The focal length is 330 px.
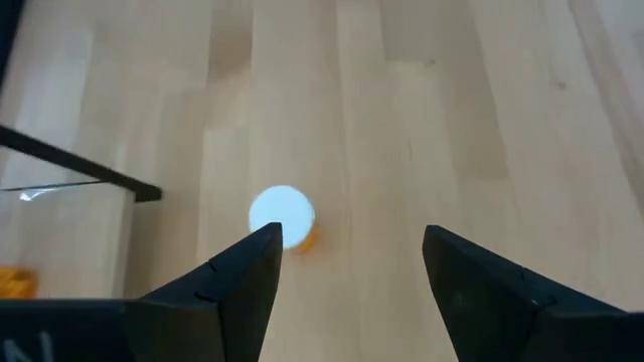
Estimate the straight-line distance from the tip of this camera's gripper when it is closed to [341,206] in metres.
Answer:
0.18

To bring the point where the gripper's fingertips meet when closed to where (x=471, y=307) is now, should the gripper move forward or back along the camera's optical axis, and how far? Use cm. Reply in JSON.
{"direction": "back", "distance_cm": 3.3}

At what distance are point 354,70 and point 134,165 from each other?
0.24 metres

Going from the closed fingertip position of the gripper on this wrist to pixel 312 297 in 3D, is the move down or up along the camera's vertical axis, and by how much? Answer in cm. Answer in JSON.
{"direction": "down", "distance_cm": 7.6}

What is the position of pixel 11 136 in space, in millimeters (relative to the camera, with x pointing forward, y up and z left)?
(176, 26, 171)

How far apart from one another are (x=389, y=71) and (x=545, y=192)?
0.18 m

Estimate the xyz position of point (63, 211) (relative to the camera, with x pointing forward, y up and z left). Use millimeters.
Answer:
(265, -23, 215)

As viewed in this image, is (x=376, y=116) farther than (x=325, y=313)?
Yes

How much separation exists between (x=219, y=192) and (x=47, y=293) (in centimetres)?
14.9

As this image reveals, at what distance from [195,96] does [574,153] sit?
36.8cm

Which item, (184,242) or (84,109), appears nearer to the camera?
(184,242)

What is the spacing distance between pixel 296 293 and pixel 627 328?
253 millimetres

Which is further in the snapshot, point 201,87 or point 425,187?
point 201,87

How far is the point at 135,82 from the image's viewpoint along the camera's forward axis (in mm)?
354

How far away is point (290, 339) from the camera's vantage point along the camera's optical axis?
10.42 inches

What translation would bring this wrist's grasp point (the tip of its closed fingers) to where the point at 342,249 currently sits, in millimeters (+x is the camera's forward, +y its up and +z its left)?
(172, -38, -5)

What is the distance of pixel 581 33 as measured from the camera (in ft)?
1.05

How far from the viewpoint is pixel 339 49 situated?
0.34 meters

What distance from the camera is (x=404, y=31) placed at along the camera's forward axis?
1.117ft

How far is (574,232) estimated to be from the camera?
0.27 m

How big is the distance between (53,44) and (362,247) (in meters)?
0.43

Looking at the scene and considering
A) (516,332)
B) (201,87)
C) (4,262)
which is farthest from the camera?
(201,87)

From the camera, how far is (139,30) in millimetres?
376

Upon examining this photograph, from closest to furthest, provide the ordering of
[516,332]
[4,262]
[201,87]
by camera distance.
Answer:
1. [516,332]
2. [4,262]
3. [201,87]

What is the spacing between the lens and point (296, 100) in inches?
12.94

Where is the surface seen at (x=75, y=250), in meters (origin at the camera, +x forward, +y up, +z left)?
(0.255, -0.053, 0.197)

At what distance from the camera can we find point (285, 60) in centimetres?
34.4
